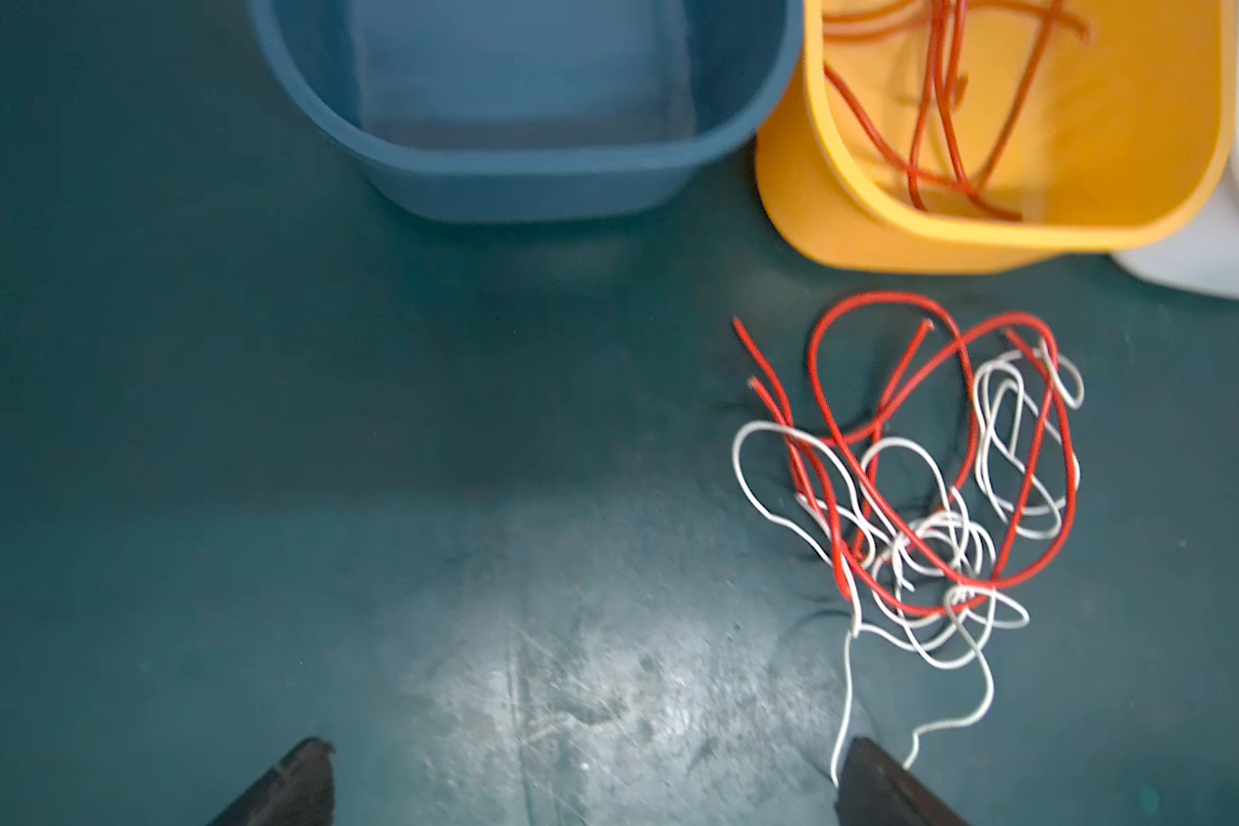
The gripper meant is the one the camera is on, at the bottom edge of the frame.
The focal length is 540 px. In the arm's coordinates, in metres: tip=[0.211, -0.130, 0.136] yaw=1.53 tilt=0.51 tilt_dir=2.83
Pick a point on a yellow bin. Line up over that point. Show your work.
Yellow bin: pixel (1106, 173)
Going straight down, the gripper lands at: (538, 610)
Error right in the picture ≈ 0.231 m
Error up in the picture ≈ 0.167 m
Picture right, in the arm's axes = (cos(yaw), sin(yaw)) = (cos(1.53), sin(1.53)) = (0.041, 0.999)
Picture up, in the arm's axes = (-sin(yaw), cos(yaw)) = (-0.999, 0.041)
Move = error right · picture right + error up · picture up = 0.231 · (0.041, 0.999) + 0.167 · (-0.999, 0.041) = (-0.157, 0.238) m
Target = tip + move = (0.211, -0.130) + (-0.157, 0.238) = (0.054, 0.108) m
Length of the move = √((-0.157)² + 0.238²) = 0.285 m
Lined up already (within 0.02 m)? 0.285 ≥ 0.02, so no
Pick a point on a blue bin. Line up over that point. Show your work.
Blue bin: pixel (503, 109)
Going straight down, the gripper lands at: (538, 610)
Error right in the picture ≈ -0.014 m
Error up in the picture ≈ 0.190 m
Picture right, in the arm's axes = (cos(yaw), sin(yaw)) = (cos(1.53), sin(1.53)) = (0.041, 0.999)
Picture up, in the arm's axes = (-sin(yaw), cos(yaw)) = (-0.999, 0.041)
Move = error right · picture right + error up · picture up = -0.014 · (0.041, 0.999) + 0.190 · (-0.999, 0.041) = (-0.190, -0.006) m
Target = tip + move = (0.211, -0.130) + (-0.190, -0.006) = (0.021, -0.136) m
Length of the move = √((-0.190)² + (-0.006)²) = 0.190 m
Lined up already (within 0.02 m)? 0.190 ≥ 0.02, so no
